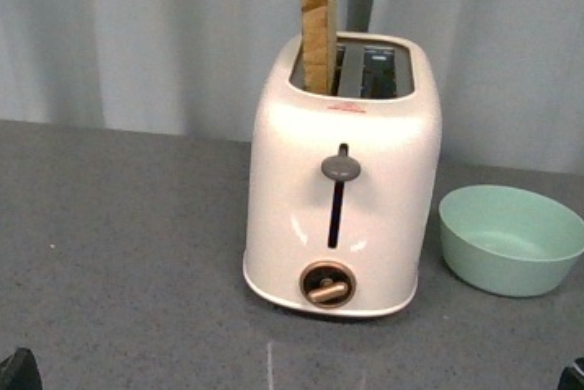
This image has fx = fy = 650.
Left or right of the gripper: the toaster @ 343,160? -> right
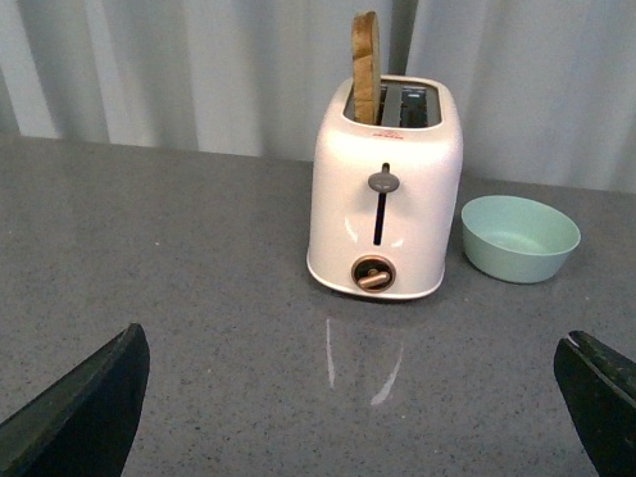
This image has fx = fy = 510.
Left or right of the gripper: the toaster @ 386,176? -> right
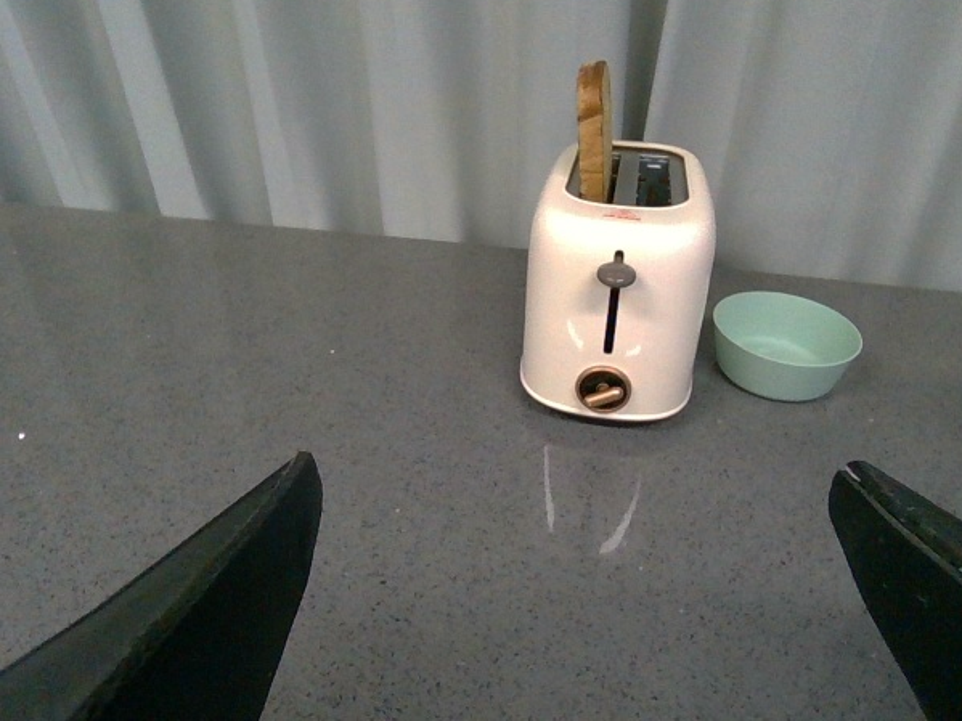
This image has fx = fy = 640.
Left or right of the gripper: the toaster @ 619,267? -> right
